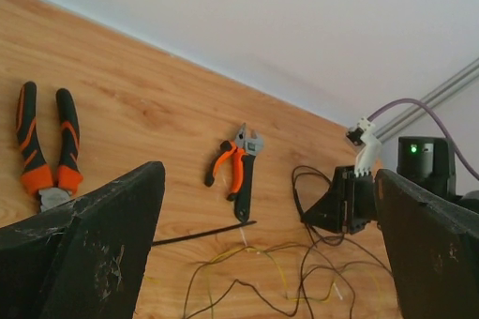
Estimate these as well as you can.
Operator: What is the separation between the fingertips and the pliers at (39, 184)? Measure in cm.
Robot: 29.7 cm
